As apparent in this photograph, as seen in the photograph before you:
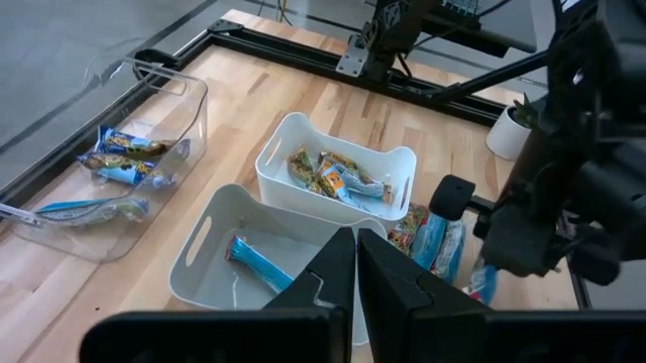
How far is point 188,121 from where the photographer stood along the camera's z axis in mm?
542

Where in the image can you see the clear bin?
[120,160]

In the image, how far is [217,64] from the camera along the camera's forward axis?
2.172 ft

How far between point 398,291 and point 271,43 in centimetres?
75.1

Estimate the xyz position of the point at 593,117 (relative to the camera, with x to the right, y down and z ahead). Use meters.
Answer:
(0.199, -0.050, 0.241)

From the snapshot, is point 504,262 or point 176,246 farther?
point 176,246

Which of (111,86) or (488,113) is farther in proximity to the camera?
(488,113)

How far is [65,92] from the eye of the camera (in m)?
1.813

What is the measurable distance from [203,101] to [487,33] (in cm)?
75.1

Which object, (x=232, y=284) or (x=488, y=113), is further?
(x=488, y=113)

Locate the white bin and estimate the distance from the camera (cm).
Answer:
[338,176], 46.6 cm

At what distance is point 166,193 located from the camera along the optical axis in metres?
0.432

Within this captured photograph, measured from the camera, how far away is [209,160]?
49.7 centimetres

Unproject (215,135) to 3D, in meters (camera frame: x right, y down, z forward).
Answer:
(-0.180, -0.080, 0.532)

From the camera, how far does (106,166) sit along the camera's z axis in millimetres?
427

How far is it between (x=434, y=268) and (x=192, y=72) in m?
0.557

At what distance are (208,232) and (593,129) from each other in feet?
1.172

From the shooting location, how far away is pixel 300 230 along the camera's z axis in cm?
40.4

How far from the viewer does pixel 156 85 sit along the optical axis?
1.909 ft
